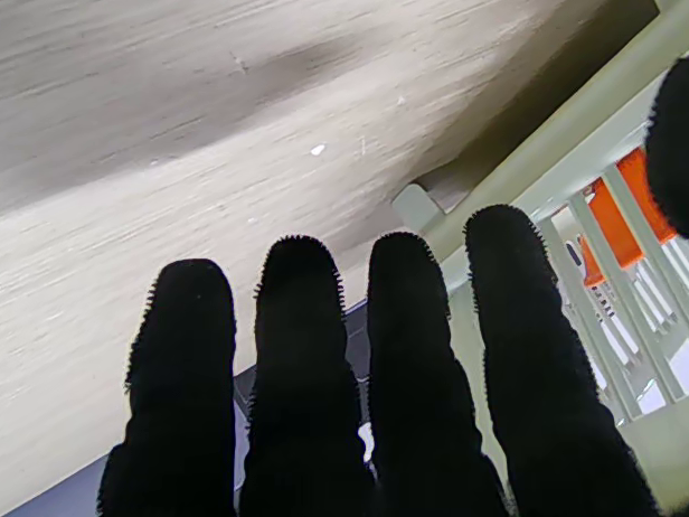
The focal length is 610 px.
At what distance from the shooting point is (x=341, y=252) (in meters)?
0.392

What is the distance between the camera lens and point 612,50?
12.97 inches

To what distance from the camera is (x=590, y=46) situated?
30.3 cm

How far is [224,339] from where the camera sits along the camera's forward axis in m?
0.122

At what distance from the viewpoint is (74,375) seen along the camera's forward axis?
307 mm

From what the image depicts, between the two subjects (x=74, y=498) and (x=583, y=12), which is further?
(x=74, y=498)

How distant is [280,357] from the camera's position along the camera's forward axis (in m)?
0.118

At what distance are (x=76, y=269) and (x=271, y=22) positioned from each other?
111 mm

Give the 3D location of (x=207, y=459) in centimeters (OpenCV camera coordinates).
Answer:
(-2.3, 3.4, 10.8)

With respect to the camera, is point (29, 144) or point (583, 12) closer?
point (29, 144)

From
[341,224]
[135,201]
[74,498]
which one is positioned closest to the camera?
[135,201]

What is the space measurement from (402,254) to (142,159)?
0.269 ft

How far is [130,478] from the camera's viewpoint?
10.6 centimetres

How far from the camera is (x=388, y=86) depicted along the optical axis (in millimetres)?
218

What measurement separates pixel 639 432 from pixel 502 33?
0.540ft

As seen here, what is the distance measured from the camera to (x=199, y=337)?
11.8 centimetres

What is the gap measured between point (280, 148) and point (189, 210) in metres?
0.039

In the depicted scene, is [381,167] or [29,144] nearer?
[29,144]

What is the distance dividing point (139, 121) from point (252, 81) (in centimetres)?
3.2

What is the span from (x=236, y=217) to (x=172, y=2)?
0.124 metres

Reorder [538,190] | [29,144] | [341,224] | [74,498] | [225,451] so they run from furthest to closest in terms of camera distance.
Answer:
[74,498] → [341,224] → [538,190] → [29,144] → [225,451]

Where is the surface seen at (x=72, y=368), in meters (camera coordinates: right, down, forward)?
(-0.125, 0.050, 0.300)

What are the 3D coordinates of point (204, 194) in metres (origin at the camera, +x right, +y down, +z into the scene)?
(-0.047, -0.022, 0.214)
